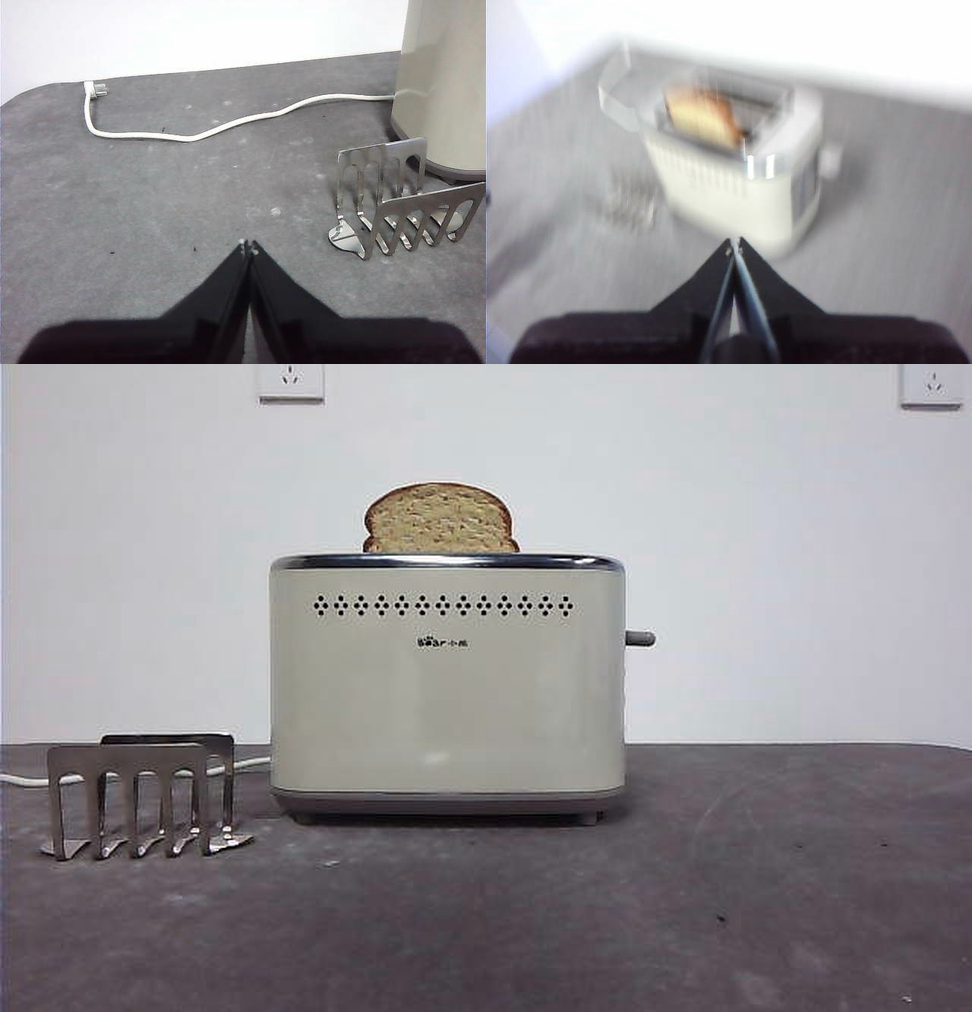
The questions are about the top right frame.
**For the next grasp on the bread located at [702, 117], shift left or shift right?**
left

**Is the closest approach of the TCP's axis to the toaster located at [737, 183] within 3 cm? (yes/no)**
no

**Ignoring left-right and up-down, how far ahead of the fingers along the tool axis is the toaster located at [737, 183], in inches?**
~11.2 in

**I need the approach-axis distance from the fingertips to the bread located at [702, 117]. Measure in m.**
~0.337 m

